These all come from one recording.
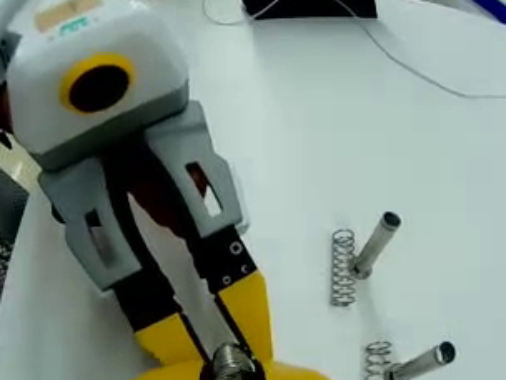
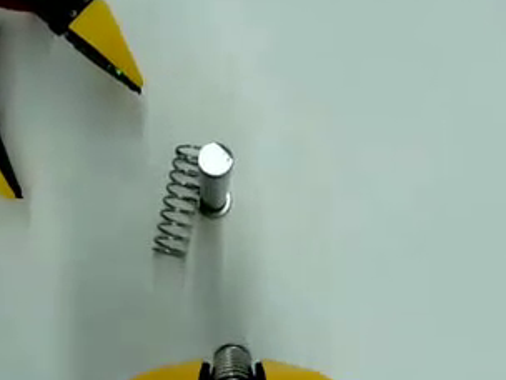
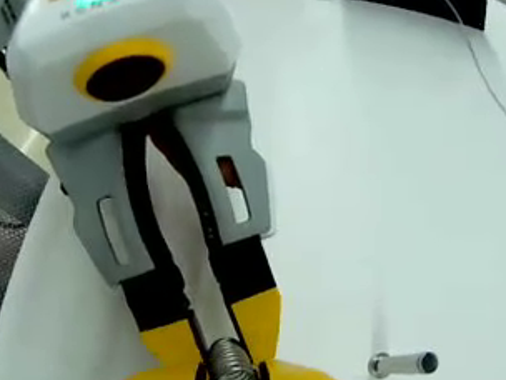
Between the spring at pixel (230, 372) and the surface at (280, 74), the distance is 25.1cm.
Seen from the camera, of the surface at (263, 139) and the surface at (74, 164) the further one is the surface at (263, 139).
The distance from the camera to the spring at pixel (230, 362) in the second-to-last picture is 11.6cm.
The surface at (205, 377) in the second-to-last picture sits 9.5cm from the camera.
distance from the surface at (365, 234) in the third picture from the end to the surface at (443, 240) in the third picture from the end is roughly 6.9cm
